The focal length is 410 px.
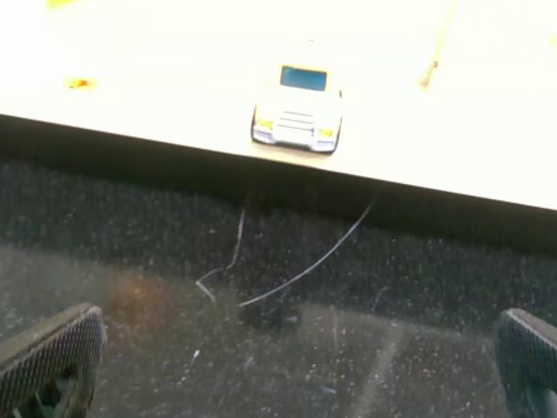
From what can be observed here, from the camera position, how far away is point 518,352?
0.285ft

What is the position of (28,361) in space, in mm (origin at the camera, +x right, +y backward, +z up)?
(-46, -74, -28)

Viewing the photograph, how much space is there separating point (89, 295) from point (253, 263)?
0.125 meters

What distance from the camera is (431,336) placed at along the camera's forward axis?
294 millimetres

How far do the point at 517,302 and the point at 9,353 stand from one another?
359mm

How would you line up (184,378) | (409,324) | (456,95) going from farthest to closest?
(456,95) → (409,324) → (184,378)

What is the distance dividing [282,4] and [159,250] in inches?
11.05

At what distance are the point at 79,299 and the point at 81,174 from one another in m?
0.166

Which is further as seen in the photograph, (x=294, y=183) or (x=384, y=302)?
(x=294, y=183)

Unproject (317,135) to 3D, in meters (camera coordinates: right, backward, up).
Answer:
(0.026, -0.269, 0.048)

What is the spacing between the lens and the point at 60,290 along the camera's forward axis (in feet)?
0.949

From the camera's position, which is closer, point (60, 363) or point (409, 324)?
point (60, 363)

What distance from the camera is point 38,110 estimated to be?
313mm

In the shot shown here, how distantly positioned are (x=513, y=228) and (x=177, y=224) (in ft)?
1.094

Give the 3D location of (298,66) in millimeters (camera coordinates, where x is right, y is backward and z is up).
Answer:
(13, -262, 92)

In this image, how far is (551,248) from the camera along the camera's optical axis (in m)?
0.393

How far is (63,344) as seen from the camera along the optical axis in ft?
0.272

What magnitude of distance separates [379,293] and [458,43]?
224 millimetres

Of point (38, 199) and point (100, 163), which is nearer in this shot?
point (38, 199)

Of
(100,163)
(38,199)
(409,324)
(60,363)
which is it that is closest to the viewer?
(60,363)

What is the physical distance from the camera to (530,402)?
84 millimetres

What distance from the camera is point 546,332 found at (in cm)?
8.2

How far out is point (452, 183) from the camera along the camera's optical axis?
30.3cm
